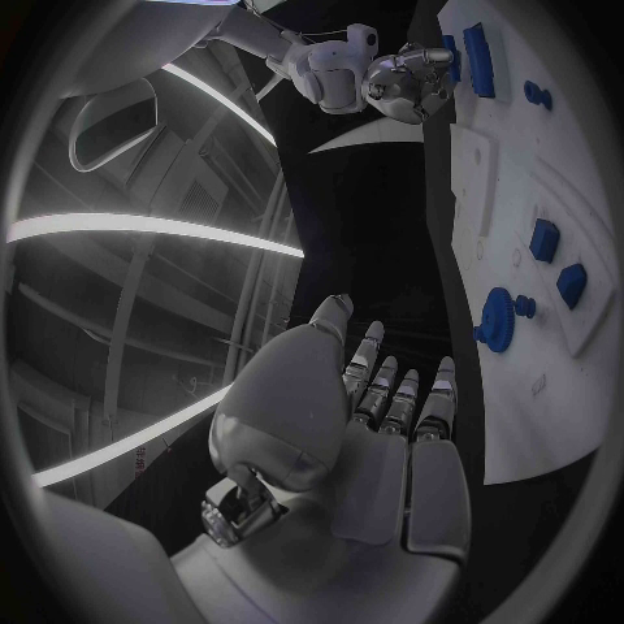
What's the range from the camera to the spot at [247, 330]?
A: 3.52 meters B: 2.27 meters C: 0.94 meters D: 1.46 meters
B: 2.27 meters
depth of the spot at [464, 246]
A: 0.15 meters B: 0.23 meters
B: 0.23 meters
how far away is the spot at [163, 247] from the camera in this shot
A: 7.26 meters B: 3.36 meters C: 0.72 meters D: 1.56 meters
D: 1.56 meters
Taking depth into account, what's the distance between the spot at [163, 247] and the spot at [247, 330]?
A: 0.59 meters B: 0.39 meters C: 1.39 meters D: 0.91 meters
C: 1.39 meters
